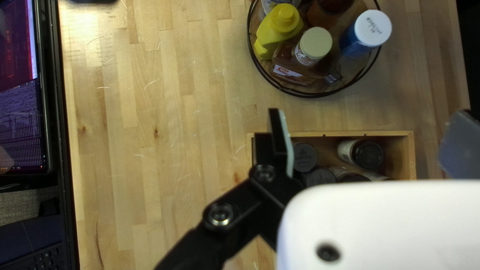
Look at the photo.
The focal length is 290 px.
Operator: Width across the white lid at (373, 22), please. (Unit: inches) Format: JSON
Robot: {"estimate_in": 1.6}
Operator: i need the depth for the keyboard at (49, 257)
(Unit: inches) Format: JSON
Robot: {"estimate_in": 27.8}
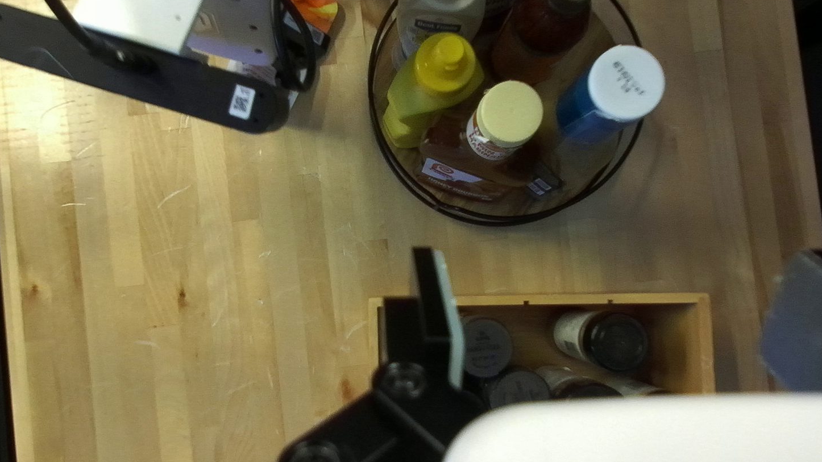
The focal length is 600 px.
Operator: i need the depth for the white lid at (627, 71)
(Unit: inches) Format: JSON
Robot: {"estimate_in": 12.6}
